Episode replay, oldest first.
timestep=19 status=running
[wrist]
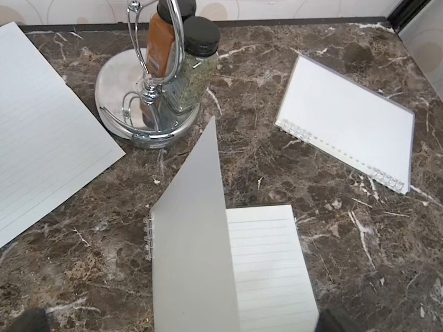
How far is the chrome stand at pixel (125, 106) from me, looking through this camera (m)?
0.371

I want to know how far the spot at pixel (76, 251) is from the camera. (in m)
0.307

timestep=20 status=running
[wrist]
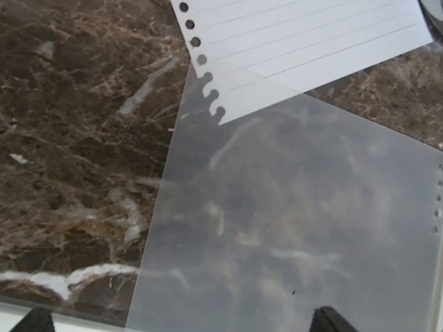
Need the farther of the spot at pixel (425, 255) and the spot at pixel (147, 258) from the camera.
spot at pixel (425, 255)

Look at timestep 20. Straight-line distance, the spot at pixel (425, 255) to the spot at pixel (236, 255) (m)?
0.133

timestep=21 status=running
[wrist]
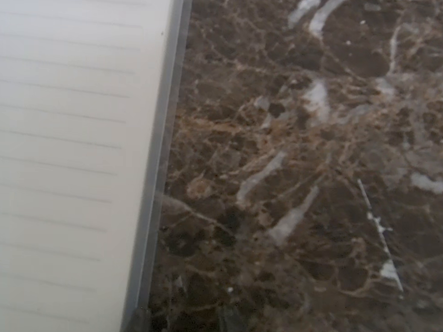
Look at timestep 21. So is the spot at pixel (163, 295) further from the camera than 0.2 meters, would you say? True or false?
false

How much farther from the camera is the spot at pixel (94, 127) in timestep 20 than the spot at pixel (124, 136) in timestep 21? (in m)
0.033

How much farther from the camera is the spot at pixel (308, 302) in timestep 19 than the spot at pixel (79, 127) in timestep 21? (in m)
0.261

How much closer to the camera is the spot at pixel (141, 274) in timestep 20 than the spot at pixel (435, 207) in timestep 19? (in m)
0.342

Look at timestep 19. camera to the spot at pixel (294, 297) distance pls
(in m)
0.364

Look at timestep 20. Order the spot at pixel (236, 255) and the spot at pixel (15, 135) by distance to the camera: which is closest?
spot at pixel (15, 135)

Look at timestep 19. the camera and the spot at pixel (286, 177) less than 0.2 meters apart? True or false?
false

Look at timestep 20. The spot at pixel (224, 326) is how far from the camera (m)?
0.161

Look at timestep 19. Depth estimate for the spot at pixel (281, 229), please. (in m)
0.394

